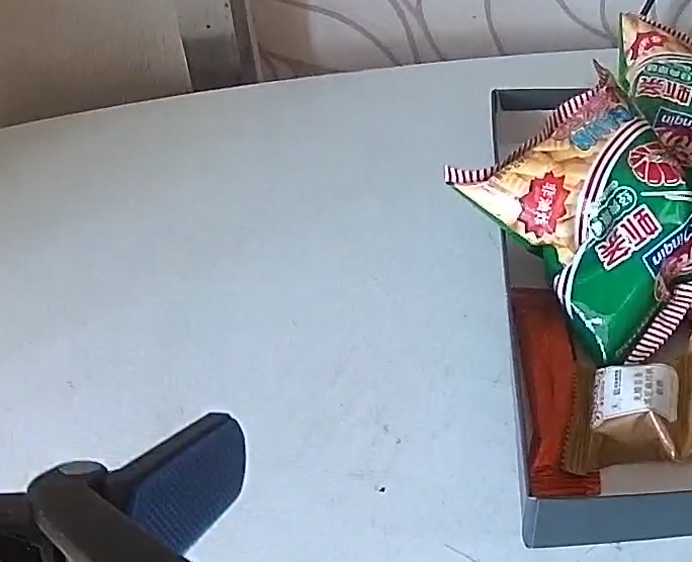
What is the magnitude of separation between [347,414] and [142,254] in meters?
0.183

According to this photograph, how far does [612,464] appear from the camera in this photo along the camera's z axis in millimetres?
295

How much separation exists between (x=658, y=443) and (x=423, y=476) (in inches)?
3.99

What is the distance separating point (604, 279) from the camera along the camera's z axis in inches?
13.01

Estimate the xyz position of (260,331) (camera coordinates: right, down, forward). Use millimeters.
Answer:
(-46, 26, 398)

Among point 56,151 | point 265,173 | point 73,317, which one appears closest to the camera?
point 73,317

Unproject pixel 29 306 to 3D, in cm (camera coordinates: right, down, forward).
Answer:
(-19.5, 1.7, 43.5)

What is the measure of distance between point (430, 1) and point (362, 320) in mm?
403

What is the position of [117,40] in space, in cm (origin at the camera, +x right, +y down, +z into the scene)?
(-21.5, -21.3, 64.5)

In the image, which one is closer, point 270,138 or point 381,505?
point 381,505

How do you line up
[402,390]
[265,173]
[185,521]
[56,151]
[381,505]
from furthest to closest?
[56,151]
[265,173]
[402,390]
[381,505]
[185,521]

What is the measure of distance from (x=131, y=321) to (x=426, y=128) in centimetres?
24.4

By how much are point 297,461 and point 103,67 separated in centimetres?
47.6

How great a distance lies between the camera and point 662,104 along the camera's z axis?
1.230ft

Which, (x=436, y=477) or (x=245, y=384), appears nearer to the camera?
(x=436, y=477)

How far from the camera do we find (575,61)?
575 millimetres

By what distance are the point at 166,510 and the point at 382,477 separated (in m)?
0.216

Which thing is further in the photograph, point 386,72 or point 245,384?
point 386,72

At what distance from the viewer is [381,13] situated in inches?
26.89

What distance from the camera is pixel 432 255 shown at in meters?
0.423

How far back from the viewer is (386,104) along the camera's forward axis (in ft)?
1.808

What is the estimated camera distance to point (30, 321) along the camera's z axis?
426 mm

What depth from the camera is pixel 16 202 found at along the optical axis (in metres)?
0.522
